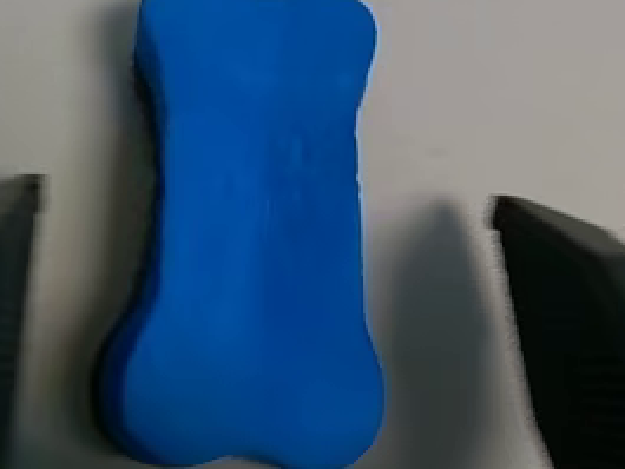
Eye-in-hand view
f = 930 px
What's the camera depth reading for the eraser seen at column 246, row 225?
Roughly 12.9 cm.
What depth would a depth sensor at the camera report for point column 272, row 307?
Roughly 12.8 cm.
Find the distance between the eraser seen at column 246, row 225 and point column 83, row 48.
Roughly 4.0 cm.
